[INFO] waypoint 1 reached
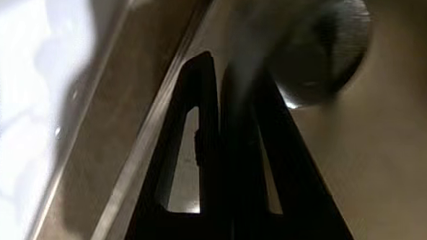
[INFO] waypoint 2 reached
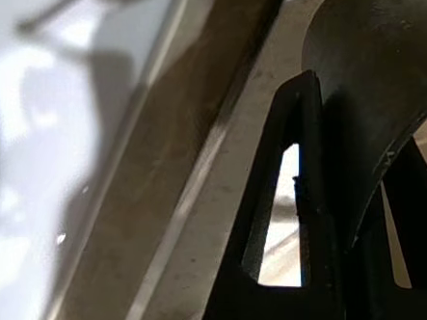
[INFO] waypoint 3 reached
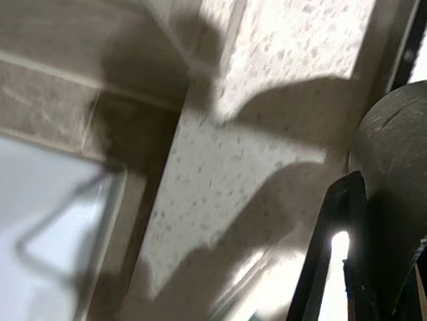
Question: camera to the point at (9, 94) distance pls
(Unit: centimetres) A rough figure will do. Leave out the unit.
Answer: 60

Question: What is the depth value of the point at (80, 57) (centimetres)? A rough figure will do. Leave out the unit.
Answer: 59

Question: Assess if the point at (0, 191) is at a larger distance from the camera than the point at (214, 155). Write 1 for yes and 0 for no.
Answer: 1

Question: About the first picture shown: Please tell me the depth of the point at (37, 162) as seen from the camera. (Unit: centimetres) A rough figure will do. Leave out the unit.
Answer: 50

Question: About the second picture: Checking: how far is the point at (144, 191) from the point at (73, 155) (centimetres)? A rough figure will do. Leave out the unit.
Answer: 7

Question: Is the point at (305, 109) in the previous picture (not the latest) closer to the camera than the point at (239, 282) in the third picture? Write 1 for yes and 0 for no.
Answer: 1

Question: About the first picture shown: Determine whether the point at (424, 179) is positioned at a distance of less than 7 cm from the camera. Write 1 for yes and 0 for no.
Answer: 0

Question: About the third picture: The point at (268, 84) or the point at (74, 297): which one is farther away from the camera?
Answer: point at (74, 297)

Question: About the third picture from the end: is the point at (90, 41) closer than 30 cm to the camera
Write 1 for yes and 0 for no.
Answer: 0

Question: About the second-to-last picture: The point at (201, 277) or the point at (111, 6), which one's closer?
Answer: point at (201, 277)

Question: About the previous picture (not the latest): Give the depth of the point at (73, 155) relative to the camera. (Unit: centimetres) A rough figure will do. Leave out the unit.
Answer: 53

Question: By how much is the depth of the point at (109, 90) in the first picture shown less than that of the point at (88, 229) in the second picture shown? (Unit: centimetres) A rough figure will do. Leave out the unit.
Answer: 8

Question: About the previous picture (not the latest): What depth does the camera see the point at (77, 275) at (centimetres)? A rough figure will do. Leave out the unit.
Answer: 59

